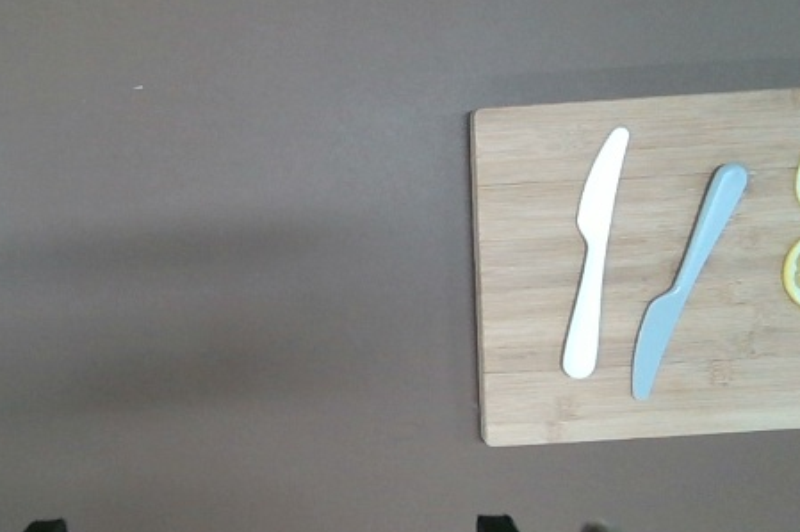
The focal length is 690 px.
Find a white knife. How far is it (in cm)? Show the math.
Position in the image: (595, 203)
Edge pixels: (574, 378), (609, 135)
Size in pixels = √((609 - 574)² + (378 - 135)²) = 246 px
True size ≈ 16.9 cm
Distance = focal length × true size / size in pixels = 690 × 16.9 / 246 = 47.4 cm
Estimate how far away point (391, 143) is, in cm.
47.9
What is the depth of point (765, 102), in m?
0.46
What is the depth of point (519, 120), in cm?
46.4
